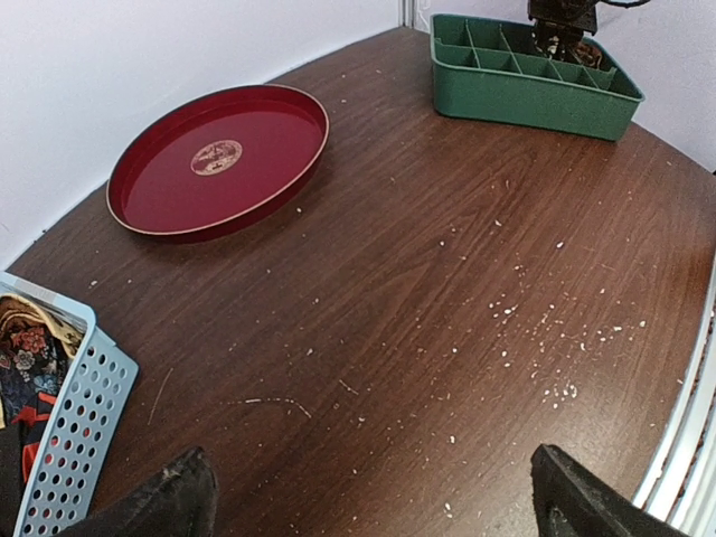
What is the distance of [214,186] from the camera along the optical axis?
0.41 m

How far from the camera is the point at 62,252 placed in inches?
14.85

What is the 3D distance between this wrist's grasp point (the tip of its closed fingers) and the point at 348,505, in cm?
17.6

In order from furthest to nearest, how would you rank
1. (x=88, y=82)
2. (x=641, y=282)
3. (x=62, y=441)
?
(x=88, y=82) → (x=641, y=282) → (x=62, y=441)

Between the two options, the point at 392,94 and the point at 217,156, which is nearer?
the point at 217,156

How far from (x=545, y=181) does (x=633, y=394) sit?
0.26m

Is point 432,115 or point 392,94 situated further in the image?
point 392,94

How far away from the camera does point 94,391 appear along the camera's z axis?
229mm

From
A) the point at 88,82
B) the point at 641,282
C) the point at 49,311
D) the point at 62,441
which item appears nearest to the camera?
the point at 62,441

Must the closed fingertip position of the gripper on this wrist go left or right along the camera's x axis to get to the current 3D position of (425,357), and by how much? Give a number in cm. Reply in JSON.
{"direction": "right", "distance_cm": 4.4}

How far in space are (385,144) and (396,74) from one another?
0.20 metres

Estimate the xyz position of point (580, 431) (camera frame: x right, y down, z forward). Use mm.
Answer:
(167, 120, 249)

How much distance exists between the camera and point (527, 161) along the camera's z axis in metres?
0.42

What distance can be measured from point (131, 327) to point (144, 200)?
17.9 centimetres

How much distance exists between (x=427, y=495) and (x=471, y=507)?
0.109 ft

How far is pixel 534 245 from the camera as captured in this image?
35.0 cm

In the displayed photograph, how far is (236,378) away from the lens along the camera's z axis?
28.7 centimetres

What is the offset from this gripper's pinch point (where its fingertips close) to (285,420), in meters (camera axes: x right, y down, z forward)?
(-0.064, 0.055, 0.175)

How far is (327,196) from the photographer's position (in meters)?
0.40

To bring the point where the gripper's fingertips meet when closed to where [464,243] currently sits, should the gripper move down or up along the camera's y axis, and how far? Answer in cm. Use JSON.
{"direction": "up", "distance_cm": 8.7}

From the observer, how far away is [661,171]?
1.373 feet

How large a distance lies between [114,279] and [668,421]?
1.859 feet

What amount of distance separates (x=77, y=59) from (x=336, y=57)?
43.6cm

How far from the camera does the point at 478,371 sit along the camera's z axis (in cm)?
28.4

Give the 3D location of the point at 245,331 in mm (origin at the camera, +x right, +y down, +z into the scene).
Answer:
(-106, 45, 311)

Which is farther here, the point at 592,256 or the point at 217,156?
the point at 217,156

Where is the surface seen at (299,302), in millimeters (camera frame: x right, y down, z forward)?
(-61, 20, 325)
